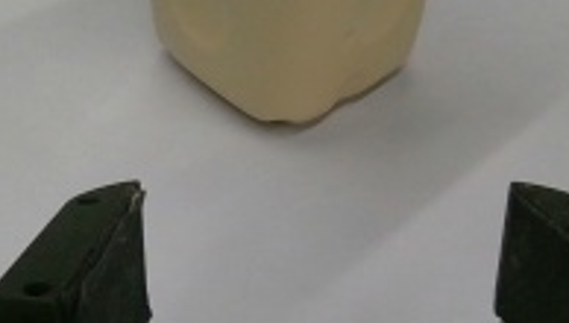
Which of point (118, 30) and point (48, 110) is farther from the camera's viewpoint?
point (118, 30)

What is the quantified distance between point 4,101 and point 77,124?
3.1 centimetres

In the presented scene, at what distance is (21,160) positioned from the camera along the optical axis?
0.708ft

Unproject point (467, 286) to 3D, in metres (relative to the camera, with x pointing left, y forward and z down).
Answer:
(-0.055, 0.189, 0.038)

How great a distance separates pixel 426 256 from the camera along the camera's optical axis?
0.644ft

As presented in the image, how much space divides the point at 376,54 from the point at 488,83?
5.9 centimetres

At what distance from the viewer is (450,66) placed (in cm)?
26.8

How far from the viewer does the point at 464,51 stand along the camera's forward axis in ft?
0.903

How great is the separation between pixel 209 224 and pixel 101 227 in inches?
4.38

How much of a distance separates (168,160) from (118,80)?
0.048m

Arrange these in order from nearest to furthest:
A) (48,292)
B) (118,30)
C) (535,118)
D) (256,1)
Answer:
(48,292), (256,1), (535,118), (118,30)

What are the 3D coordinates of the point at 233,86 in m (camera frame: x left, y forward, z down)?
(0.018, 0.224, -0.025)

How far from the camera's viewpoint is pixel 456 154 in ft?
0.756

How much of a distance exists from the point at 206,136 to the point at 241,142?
1.3 centimetres

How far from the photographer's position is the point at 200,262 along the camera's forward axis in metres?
0.190

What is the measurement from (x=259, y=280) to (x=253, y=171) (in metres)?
0.044

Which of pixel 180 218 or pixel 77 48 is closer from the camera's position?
pixel 180 218

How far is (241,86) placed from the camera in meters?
0.221

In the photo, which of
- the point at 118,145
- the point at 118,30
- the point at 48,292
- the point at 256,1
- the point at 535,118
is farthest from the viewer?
the point at 118,30

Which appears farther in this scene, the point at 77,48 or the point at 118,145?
the point at 77,48

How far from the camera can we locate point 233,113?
239 mm

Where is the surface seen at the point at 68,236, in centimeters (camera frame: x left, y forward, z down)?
(3.0, 8.7, 1.0)

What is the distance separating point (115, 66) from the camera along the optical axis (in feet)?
0.835
